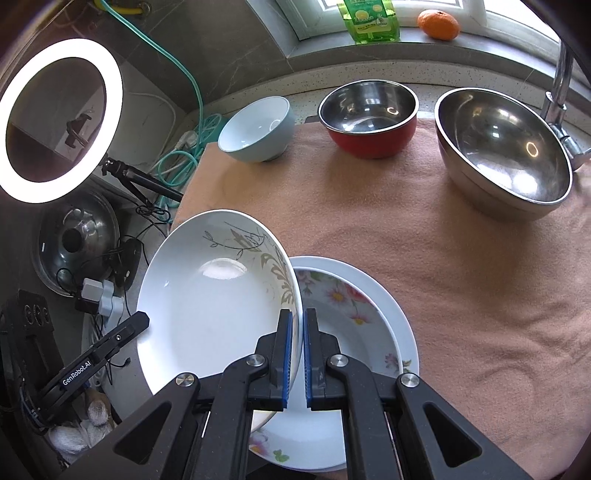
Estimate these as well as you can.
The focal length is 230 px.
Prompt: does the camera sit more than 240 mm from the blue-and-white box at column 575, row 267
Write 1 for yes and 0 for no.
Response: No blue-and-white box visible.

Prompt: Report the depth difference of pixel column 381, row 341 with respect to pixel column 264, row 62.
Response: -192 mm.

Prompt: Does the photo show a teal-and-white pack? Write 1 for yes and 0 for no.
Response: 0

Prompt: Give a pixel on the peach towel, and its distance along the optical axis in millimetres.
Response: column 424, row 258, 176 mm

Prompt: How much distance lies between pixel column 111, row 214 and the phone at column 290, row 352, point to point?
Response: Can't see any phone.

